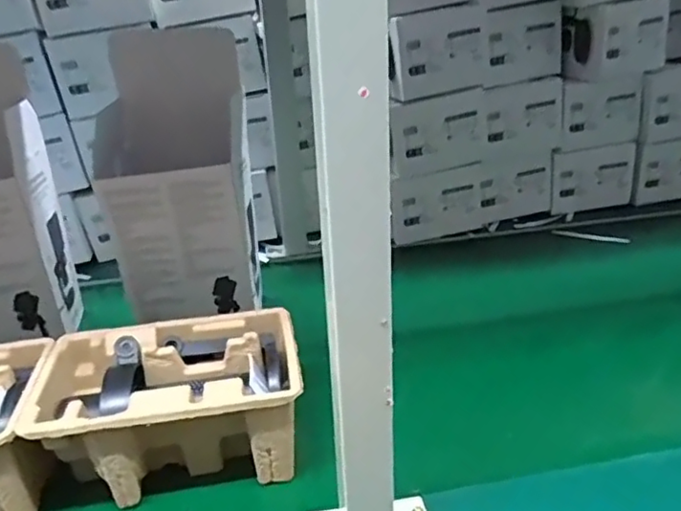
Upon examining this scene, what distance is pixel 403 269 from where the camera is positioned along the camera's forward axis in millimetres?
1012

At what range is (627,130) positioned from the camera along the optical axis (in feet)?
3.341

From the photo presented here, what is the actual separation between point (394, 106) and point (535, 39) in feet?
0.885

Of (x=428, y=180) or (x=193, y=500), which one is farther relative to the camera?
(x=428, y=180)

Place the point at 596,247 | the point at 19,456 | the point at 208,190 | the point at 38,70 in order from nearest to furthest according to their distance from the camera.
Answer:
the point at 19,456, the point at 208,190, the point at 38,70, the point at 596,247

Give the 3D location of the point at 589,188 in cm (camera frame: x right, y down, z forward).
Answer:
(44.2, -11.8, 104.5)

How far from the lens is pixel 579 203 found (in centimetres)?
105.0

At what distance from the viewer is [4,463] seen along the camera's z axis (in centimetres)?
47.4

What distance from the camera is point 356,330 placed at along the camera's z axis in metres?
0.390

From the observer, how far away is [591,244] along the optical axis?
971 millimetres

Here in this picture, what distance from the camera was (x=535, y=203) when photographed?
3.375ft

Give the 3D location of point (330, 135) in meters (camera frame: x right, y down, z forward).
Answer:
(-0.006, -0.068, 0.336)

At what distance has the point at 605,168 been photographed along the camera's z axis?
1.037 meters

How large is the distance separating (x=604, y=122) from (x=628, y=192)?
142 mm

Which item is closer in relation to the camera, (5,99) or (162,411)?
(162,411)

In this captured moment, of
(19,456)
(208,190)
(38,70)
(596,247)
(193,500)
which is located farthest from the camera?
(596,247)

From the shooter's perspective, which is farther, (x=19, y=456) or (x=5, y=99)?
(x=5, y=99)

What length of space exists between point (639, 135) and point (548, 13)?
10.72 inches

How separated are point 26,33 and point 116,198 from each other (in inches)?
14.04

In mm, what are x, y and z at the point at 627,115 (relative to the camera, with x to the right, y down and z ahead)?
(492, -240, 1009)

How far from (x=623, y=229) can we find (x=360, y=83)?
31.93 inches

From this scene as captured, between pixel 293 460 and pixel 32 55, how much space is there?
68.6cm

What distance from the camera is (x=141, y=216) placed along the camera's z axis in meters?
0.668
